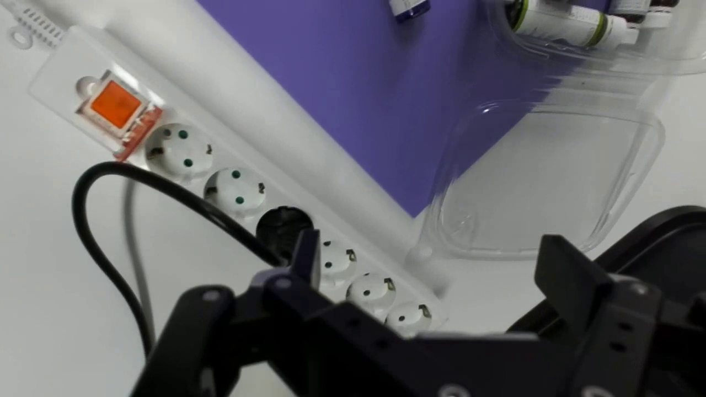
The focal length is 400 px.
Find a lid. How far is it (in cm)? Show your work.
Pixel: (552, 182)
Endpoints: (537, 248), (546, 104)
Size in the image = sqrt((546 - 537)**2 + (248 - 104)**2) = 144 px
Actual size ~ 12.9 cm
Distance from the camera = focal length * actual size / size in the image = 400 * 12.9 / 144 = 35.8 cm
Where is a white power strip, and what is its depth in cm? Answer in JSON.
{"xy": [194, 152], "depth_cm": 26.6}
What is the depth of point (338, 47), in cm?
28.0
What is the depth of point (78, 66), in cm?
22.7
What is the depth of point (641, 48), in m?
0.320
